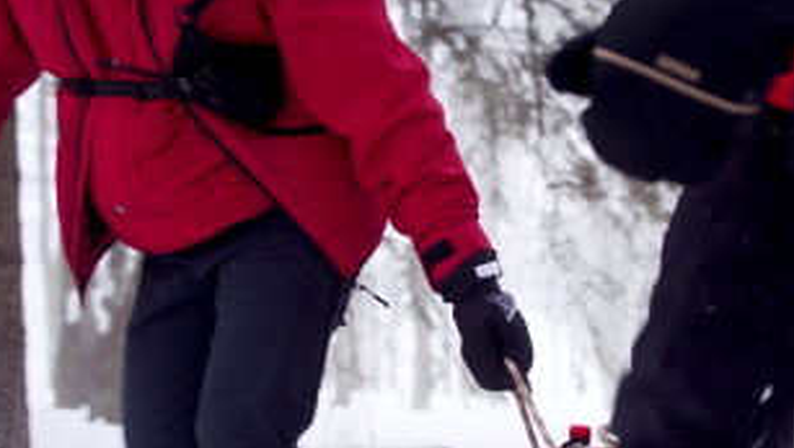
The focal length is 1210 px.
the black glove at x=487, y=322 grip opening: 0.11 metres
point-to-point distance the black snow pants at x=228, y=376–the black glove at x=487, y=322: 0.46 metres
